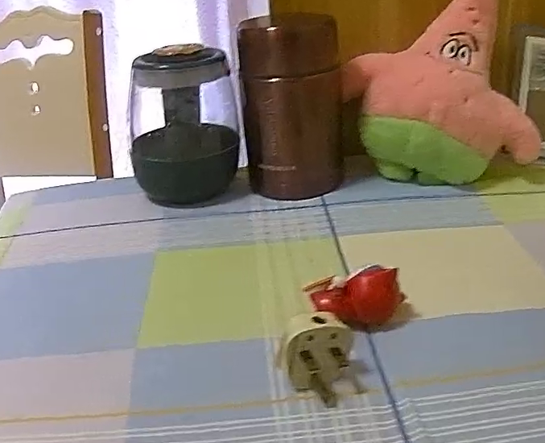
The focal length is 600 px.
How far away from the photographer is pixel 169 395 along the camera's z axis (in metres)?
0.40

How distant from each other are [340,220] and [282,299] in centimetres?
14.8

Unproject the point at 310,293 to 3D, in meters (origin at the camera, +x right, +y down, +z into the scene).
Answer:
(0.028, 0.054, 0.449)

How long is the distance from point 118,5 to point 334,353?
1.33 m

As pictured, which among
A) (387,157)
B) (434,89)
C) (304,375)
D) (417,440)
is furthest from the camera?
(387,157)

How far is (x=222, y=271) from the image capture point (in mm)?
539

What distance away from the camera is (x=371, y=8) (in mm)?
681

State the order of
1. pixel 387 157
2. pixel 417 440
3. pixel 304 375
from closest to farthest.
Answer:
pixel 417 440, pixel 304 375, pixel 387 157

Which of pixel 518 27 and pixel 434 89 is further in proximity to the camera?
pixel 518 27

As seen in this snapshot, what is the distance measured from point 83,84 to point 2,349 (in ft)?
2.89

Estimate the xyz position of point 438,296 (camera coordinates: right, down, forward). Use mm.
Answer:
(136, 60, 478)

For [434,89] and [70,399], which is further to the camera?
[434,89]

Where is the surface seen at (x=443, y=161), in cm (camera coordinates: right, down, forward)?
(18.3, -6.8, 63.4)

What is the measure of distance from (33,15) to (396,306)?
112.7cm

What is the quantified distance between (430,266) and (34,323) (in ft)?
1.15

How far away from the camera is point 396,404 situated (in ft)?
1.23

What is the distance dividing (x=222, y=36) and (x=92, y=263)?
1062 mm

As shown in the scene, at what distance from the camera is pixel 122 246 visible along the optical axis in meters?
0.59

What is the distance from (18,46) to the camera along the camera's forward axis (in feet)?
4.10

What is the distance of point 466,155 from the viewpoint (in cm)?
62.7

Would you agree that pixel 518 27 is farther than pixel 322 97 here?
Yes

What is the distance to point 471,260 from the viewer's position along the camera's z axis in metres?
0.52

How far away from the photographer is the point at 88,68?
3.973ft
